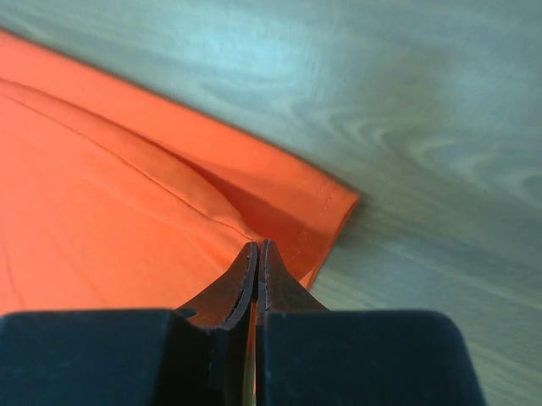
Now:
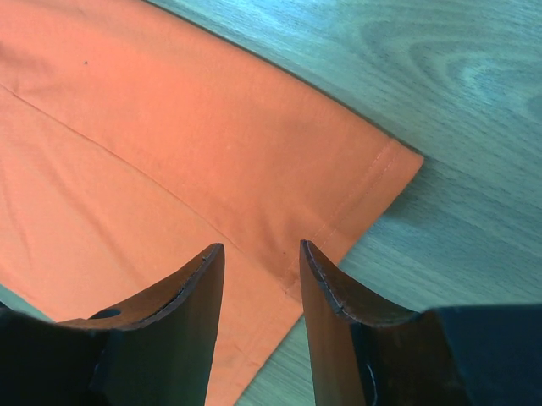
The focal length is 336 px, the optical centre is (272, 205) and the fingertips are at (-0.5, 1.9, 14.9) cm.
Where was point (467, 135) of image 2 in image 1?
[387, 181]
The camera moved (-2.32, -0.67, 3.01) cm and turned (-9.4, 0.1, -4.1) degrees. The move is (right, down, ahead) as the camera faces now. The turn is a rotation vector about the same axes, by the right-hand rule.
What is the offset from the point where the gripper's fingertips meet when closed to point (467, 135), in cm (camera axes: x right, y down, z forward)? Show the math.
Same point in image 1: (387, 181)
Lens distortion: small
Without the rotation = (387, 181) rotated by (9.4, -0.1, 4.1) degrees = (393, 133)
Parallax in x = 393 − 467 = -74 px
Pixels from centre = 393 − 272 = 121 px
Depth = (focal length × move right − pixels from centre × move ahead) / parallax = (336 × (-2.32) − 121 × 3.01) / (-74) = (-779.52 − 364.21) / (-74) = -1143.73 / (-74) = 15.5 cm
Right of the camera ≈ 9.2 cm
Down from the camera ≈ -3.2 cm
From the fingertips = (right, down, depth) − fingertips = (9.2, -3.2, 15.5) − (-0.5, 1.9, 14.9) = (9.7, -5.1, 0.6) cm
Between the fingers? no
